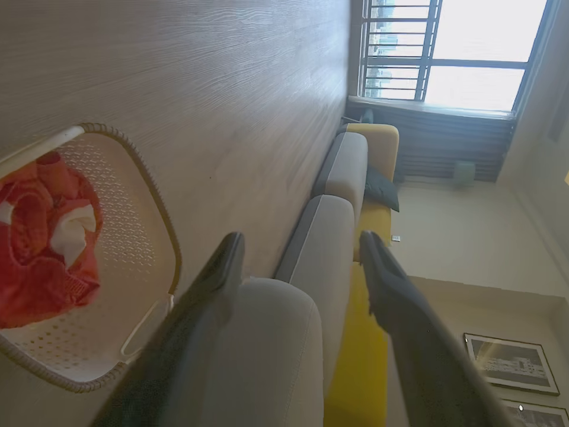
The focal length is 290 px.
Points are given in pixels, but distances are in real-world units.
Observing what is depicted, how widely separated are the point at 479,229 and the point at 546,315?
96.9 centimetres

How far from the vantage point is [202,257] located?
2.794 feet

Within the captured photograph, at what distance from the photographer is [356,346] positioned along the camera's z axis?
5.446 feet

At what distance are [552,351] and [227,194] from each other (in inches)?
116.64

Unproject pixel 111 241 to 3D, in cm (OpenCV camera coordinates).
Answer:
(-28.5, 4.5, 50.2)

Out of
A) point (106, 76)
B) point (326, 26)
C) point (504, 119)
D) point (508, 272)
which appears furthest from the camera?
point (504, 119)

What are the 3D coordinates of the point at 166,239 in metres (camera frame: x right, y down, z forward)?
(-0.188, 0.042, 0.484)

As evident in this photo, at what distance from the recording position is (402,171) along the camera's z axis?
12.422 feet

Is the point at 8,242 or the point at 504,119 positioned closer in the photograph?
the point at 8,242

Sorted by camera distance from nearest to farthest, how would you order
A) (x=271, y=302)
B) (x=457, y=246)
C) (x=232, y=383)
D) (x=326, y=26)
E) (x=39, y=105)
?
1. (x=39, y=105)
2. (x=232, y=383)
3. (x=271, y=302)
4. (x=326, y=26)
5. (x=457, y=246)

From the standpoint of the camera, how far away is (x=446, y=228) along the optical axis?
295.4cm

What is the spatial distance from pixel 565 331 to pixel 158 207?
10.514ft

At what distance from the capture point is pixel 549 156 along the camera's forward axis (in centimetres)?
288.5

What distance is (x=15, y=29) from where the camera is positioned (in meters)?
0.37

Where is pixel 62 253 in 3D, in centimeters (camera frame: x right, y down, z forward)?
(-26.4, 4.8, 36.4)

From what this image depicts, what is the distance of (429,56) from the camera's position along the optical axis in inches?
129.68

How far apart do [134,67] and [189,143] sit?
0.21m

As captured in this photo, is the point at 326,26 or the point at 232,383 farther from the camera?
the point at 326,26

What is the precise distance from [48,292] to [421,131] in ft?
12.73

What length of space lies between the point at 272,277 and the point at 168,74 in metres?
1.07

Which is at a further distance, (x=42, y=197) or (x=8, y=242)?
(x=42, y=197)

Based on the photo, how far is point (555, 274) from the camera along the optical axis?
94.15 inches

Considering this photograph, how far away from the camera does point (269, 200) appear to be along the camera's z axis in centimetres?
132.5
